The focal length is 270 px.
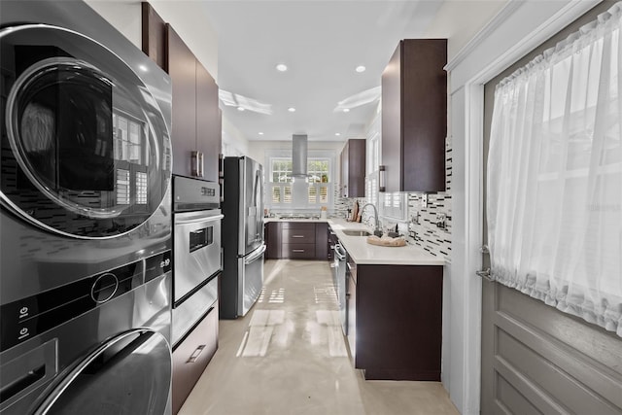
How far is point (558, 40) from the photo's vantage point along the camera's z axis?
105 centimetres

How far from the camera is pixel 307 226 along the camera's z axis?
18.4 feet

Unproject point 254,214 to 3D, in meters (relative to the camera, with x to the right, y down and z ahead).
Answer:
(-0.66, 0.08, 3.12)

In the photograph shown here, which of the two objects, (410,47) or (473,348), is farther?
(410,47)

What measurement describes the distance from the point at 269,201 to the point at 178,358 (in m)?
5.00

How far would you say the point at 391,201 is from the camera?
3254 mm

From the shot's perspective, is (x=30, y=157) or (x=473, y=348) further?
(x=473, y=348)

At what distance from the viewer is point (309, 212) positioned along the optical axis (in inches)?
252

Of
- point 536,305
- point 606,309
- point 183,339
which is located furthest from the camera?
point 183,339

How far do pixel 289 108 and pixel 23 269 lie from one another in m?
4.01

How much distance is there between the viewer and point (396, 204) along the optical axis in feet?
10.0

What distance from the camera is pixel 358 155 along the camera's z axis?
4746 mm

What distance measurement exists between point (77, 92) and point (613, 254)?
5.11 feet

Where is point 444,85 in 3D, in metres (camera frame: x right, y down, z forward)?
(0.92, -0.84, 1.85)

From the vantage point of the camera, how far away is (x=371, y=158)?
14.2 feet

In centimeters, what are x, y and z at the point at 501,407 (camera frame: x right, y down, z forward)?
(98, 103, 138)

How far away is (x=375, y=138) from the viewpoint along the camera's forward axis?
4121 mm

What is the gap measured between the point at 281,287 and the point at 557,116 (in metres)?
3.51

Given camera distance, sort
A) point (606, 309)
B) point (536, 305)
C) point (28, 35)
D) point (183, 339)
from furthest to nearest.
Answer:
point (183, 339), point (536, 305), point (606, 309), point (28, 35)

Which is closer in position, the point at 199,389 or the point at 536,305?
the point at 536,305

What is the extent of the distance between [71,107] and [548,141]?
1.56 meters

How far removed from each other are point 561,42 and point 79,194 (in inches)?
64.8

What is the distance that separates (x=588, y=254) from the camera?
0.91 metres
